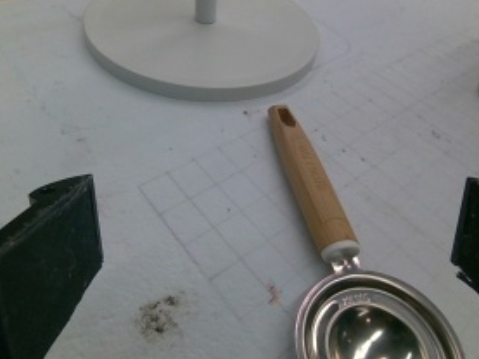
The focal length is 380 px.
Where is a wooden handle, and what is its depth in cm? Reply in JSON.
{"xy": [325, 220], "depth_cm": 19.6}
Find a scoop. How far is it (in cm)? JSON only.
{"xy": [374, 332], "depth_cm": 16.9}
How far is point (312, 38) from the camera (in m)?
0.34
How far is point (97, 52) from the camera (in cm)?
29.1
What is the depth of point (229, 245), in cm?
20.1
